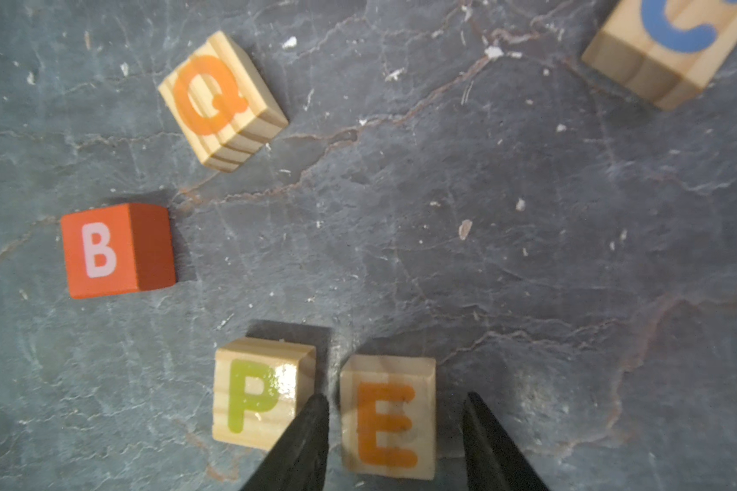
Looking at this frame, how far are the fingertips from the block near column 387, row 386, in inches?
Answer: 0.5 in
